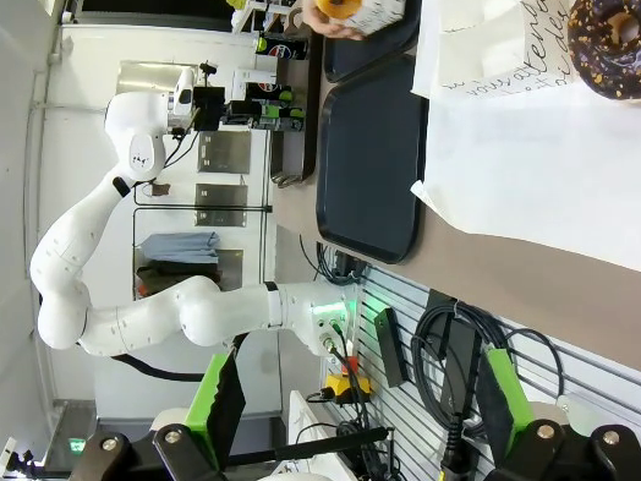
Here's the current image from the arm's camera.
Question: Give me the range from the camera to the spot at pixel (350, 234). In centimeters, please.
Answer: The depth is 69.0 cm.

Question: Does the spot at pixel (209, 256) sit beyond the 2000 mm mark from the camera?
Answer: Yes

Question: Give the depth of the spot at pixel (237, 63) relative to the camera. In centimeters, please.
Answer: Looks like 382.6 cm.

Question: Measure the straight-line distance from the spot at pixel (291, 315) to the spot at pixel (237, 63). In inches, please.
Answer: It's about 132.3 in.

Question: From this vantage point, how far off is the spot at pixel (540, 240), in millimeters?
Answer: Looks like 311 mm.

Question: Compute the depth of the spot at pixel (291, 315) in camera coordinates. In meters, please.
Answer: 1.088 m.

